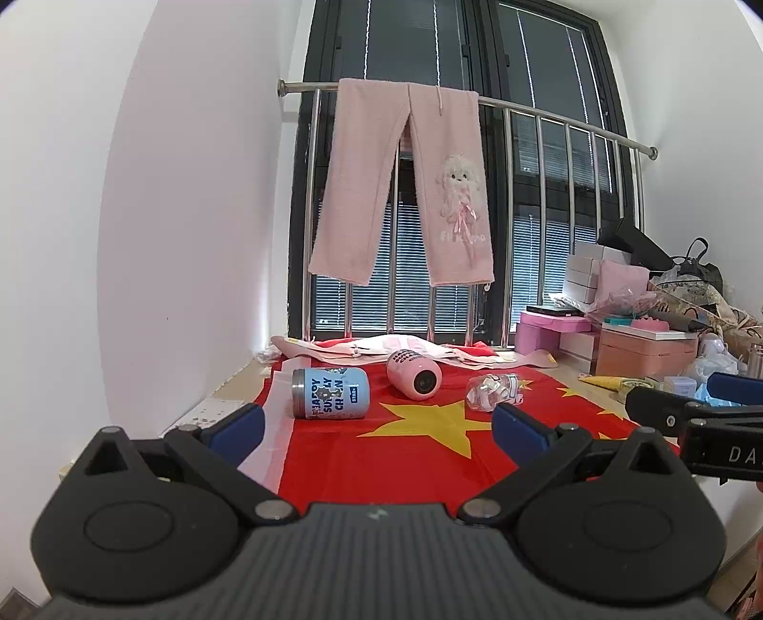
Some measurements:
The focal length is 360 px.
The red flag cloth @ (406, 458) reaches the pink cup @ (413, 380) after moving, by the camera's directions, 2.6 cm right, 6.3 cm up and 19.8 cm forward.
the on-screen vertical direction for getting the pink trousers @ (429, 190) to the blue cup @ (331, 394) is down
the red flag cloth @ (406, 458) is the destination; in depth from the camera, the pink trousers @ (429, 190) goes closer
